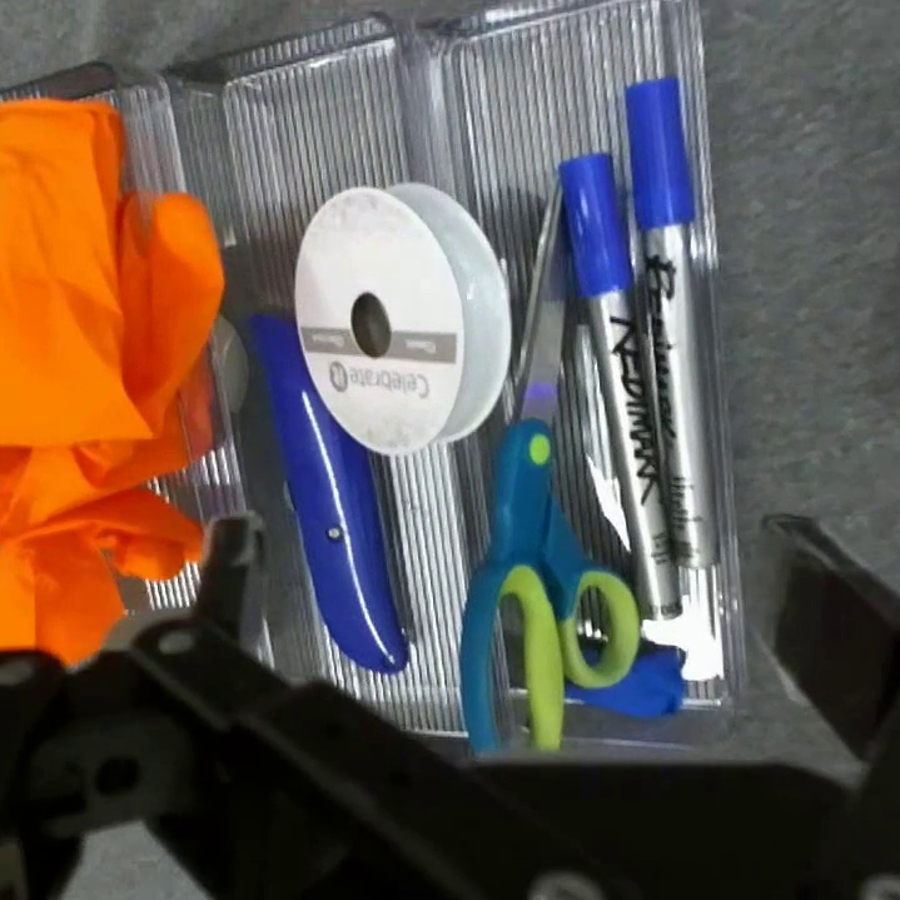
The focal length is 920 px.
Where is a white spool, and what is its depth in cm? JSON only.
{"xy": [398, 265], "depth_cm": 26.3}
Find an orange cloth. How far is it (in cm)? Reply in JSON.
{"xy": [31, 344], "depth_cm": 25.2}
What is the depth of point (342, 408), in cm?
30.4
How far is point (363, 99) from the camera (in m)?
0.305
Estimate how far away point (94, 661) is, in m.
0.120
